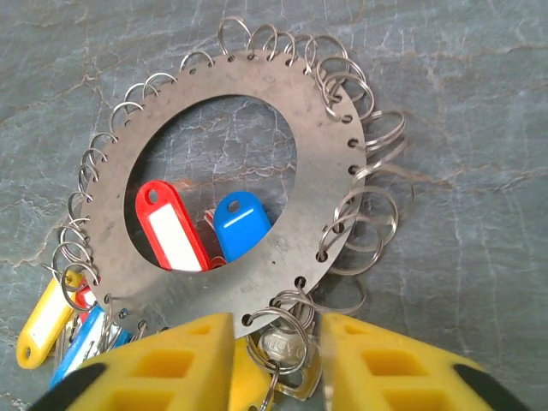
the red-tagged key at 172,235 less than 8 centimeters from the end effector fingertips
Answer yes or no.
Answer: yes
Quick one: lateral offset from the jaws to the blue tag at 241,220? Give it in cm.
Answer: I'd say 1.5 centimeters left.
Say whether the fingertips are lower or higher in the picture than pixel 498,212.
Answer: The fingertips are lower in the picture.
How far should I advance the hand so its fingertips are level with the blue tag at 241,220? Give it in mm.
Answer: 48 millimeters more.
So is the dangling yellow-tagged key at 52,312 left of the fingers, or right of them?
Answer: Looks like left.
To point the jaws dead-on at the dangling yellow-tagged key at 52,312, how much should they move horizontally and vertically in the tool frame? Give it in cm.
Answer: You'd move 10.8 centimeters left and 4.4 centimeters down.
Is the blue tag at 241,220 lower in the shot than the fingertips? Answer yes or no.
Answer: No.
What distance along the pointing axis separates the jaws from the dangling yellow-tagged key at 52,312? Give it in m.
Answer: 0.051 meters more.
